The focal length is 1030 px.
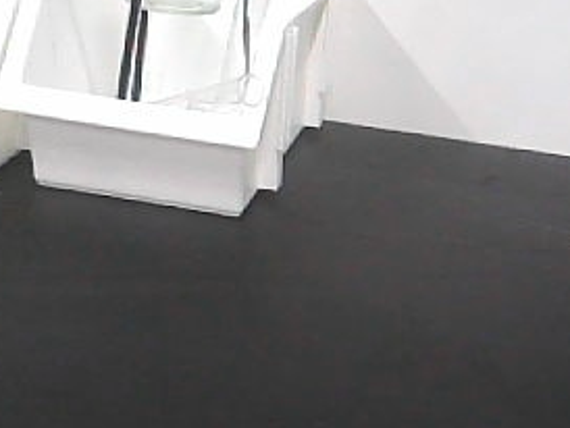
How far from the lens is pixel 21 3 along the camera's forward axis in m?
0.617

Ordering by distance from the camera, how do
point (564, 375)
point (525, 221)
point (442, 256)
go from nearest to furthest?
point (564, 375) → point (442, 256) → point (525, 221)

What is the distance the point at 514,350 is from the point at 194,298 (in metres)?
0.161

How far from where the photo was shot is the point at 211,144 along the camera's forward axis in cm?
58.1

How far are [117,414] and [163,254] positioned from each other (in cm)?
15.0

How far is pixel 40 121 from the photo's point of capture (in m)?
0.606

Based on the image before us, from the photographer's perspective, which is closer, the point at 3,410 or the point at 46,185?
the point at 3,410

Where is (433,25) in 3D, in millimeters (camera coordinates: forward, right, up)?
(753, 109, 138)

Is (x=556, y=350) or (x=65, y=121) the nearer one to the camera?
(x=556, y=350)

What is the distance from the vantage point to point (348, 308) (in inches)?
20.42

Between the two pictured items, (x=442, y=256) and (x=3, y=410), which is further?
(x=442, y=256)

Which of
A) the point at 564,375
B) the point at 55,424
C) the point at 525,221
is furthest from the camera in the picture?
the point at 525,221

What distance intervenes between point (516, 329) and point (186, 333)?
6.51 inches

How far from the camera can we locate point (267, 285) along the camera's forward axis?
53.6 centimetres

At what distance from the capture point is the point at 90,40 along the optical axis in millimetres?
677

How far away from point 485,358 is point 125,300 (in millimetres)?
179

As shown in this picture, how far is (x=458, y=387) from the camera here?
1.498 ft

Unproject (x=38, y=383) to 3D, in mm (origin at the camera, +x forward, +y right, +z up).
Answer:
(441, -104, -72)

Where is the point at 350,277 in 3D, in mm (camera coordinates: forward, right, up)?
(550, 35, -34)

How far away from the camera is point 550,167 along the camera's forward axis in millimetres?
730

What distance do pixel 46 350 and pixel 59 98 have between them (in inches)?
7.08

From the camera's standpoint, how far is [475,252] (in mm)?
591

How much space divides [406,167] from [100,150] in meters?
0.215
